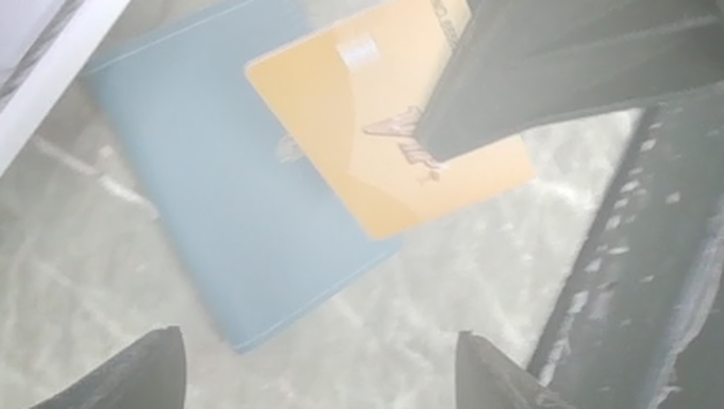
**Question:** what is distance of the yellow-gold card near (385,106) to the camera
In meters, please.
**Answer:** around 0.212 m

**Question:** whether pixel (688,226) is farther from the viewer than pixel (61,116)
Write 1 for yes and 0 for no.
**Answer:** 1

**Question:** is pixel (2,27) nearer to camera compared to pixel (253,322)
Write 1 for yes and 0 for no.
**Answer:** 1

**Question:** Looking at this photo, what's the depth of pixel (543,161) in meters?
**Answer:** around 0.353 m

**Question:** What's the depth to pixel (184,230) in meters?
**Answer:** around 0.261 m

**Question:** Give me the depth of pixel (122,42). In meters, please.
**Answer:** around 0.266 m

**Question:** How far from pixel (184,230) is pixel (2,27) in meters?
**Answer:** around 0.079 m

